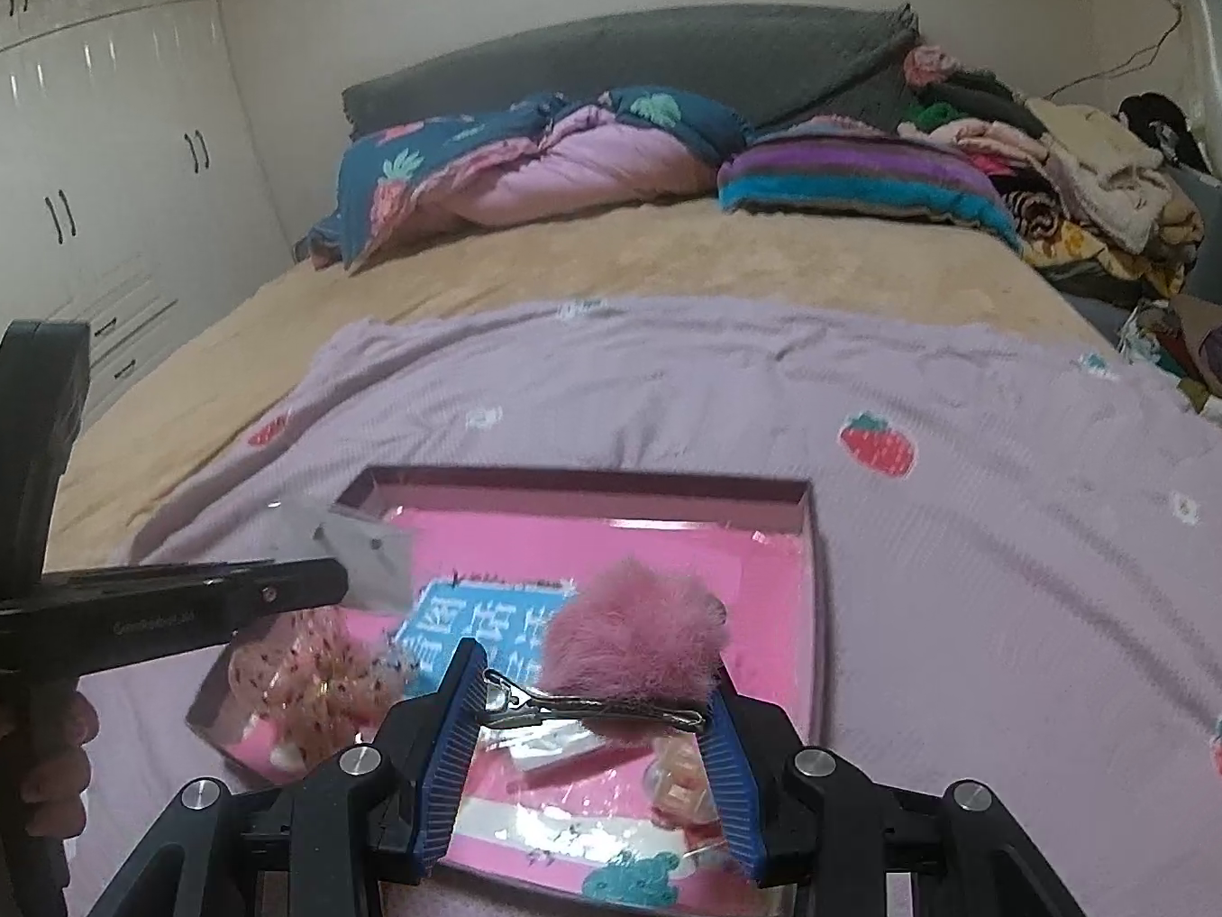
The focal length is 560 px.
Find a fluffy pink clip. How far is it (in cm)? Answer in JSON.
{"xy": [643, 632], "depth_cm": 10.2}
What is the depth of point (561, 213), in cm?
110.4
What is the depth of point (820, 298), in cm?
57.6
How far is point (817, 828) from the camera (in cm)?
6.3
